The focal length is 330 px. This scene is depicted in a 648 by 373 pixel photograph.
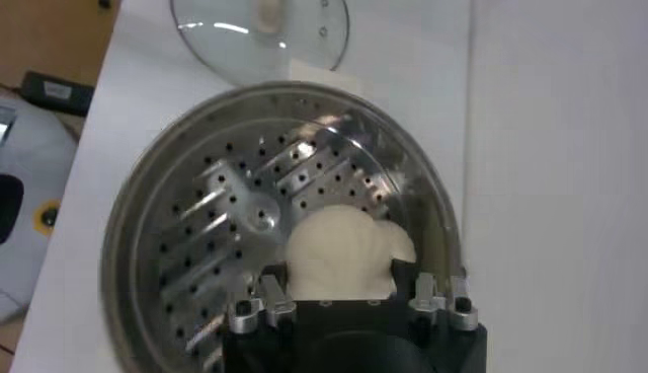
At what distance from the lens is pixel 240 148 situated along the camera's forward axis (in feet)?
1.106

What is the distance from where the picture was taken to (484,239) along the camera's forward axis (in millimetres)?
559

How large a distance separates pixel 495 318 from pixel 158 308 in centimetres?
47.0

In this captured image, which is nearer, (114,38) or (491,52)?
(114,38)

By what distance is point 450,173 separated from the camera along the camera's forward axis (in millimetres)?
606

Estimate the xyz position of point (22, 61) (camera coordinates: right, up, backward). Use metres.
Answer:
(-1.001, 0.432, -1.091)

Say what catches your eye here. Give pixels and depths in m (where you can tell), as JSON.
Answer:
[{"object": "bun", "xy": [339, 248]}, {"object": "perforated tray", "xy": [218, 238], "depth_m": 0.316}]

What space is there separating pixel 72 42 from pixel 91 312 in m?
1.171

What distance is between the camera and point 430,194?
13.31 inches

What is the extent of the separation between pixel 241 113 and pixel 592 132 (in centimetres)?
43.3

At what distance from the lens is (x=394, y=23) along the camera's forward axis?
616mm

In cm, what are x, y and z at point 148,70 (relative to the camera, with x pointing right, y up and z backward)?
(-25.0, 17.1, -46.5)

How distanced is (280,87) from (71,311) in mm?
363

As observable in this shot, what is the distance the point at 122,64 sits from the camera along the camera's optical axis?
456 millimetres

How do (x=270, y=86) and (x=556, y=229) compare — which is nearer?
(x=270, y=86)

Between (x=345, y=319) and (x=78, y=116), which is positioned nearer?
(x=345, y=319)

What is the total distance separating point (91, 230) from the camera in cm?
41.1

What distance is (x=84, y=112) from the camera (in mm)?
1072
